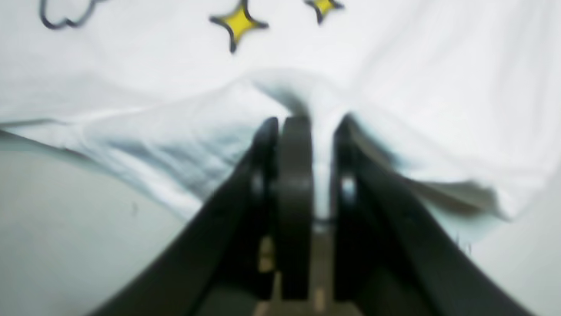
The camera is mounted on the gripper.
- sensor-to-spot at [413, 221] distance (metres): 0.079
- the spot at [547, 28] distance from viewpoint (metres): 0.176
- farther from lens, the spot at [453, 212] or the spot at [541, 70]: spot at [453, 212]
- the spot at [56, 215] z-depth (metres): 0.243
